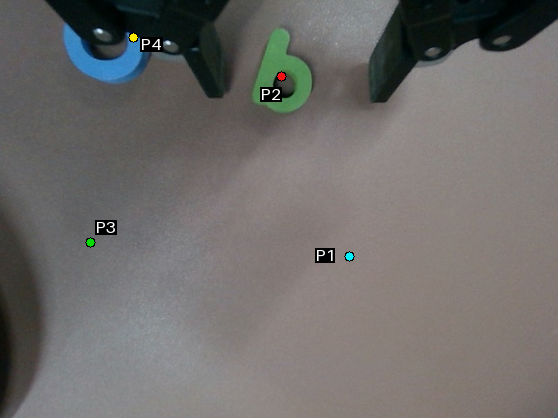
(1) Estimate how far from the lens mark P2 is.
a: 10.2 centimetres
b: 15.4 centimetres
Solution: b
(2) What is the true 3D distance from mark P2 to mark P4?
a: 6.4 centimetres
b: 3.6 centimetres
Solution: a
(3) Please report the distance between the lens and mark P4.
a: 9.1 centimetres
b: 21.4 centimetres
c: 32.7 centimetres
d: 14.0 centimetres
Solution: d
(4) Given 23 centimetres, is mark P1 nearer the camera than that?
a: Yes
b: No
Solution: a
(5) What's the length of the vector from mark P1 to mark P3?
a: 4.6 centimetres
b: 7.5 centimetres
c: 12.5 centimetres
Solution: c
